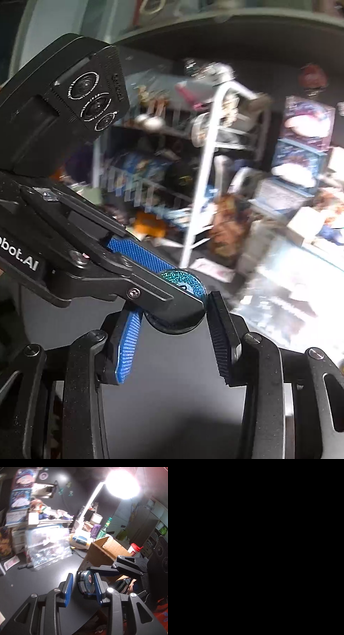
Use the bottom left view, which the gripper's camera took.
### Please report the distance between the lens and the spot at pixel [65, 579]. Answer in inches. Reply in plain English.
The spot at pixel [65, 579] has a depth from the camera of 12.5 in.

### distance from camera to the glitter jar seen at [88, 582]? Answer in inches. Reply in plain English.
From where the picture was taken, the glitter jar seen at [88, 582] is about 4.3 in away.

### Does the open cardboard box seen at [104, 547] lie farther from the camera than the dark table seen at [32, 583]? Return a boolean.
true

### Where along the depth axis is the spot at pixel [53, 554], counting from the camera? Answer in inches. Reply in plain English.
In this image, the depth of the spot at pixel [53, 554] is roughly 14.3 in.

